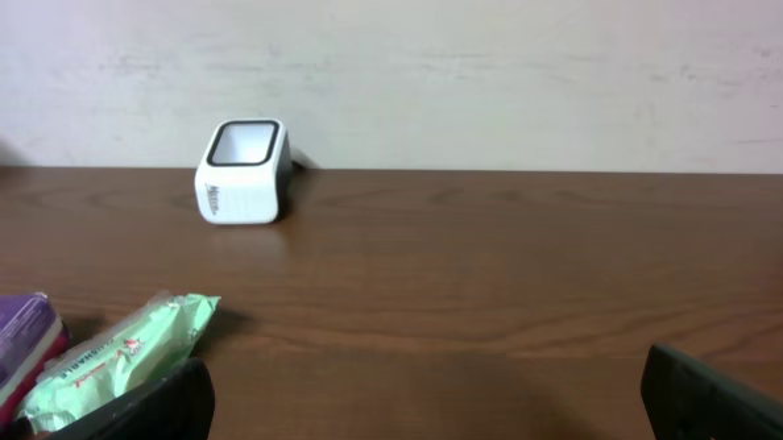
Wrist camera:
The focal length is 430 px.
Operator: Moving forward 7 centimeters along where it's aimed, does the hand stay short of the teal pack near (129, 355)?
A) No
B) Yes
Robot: B) Yes
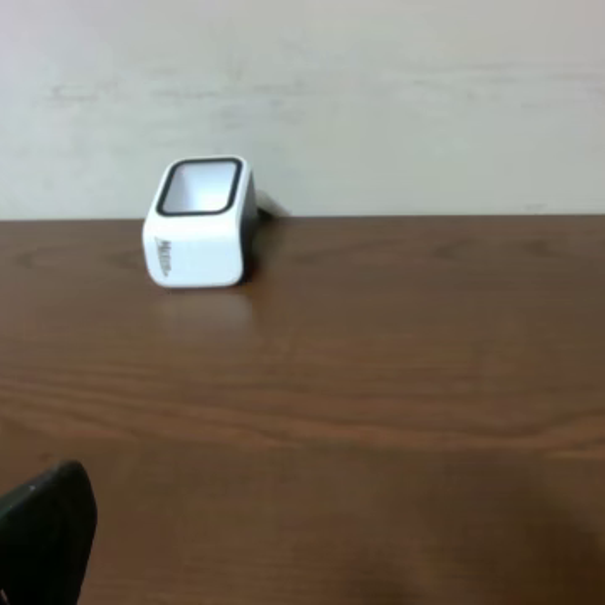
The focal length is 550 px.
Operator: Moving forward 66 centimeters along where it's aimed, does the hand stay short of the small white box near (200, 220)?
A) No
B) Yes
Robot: A) No
